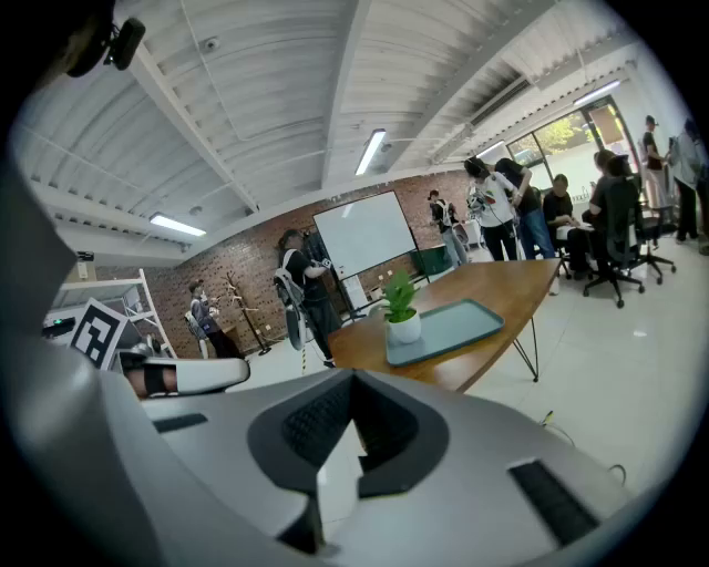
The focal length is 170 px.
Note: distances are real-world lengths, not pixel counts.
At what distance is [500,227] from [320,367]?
2.459 meters

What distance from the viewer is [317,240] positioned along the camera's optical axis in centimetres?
264.1

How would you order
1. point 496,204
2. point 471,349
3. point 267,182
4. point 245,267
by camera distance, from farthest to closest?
point 245,267, point 267,182, point 496,204, point 471,349

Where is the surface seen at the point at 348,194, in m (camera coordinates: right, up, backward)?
(-0.138, 1.960, -3.493)

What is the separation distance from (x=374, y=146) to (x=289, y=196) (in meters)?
2.024

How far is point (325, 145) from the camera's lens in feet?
6.934

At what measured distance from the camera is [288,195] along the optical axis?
3.203 metres

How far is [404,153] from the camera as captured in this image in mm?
2949

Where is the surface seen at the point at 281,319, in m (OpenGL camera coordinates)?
(-1.510, -0.780, -3.289)

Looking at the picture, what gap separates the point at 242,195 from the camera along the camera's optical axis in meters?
2.331

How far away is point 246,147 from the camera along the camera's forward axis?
5.279ft

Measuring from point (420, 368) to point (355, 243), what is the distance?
1.832 meters

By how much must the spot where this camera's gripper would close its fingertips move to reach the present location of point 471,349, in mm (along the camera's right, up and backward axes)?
(306, -120, -256)

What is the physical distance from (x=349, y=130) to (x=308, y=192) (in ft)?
5.168

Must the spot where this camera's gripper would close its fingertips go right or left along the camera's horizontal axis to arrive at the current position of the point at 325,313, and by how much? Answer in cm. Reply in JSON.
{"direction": "left", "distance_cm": 28.9}

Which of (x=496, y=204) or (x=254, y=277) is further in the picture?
(x=254, y=277)

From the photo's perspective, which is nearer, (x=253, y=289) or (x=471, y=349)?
(x=471, y=349)

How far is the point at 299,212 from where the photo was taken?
10.792ft

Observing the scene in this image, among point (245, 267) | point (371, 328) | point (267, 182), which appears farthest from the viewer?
point (245, 267)

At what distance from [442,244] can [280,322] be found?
413.8 centimetres

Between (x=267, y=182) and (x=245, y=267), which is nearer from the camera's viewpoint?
(x=267, y=182)

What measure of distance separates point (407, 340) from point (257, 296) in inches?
135.46

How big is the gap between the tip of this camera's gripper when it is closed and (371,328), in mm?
629

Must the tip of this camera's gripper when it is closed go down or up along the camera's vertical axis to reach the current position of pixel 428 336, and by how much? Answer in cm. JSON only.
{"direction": "down", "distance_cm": 12.0}

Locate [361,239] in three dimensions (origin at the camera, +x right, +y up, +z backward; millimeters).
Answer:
(90, 536, -2083)

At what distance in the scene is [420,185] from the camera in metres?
3.860

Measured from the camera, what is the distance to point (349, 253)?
6.746ft
